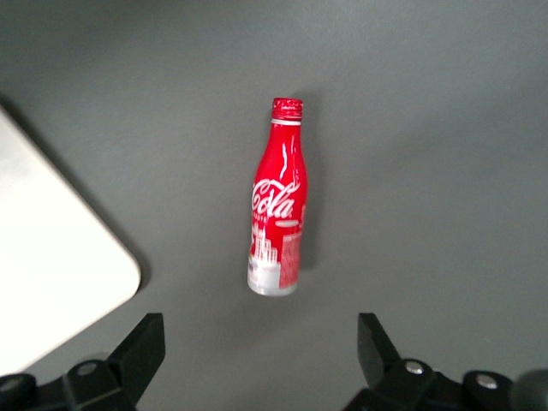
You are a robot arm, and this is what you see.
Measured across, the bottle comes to 47 millimetres.
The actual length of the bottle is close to 176 millimetres.
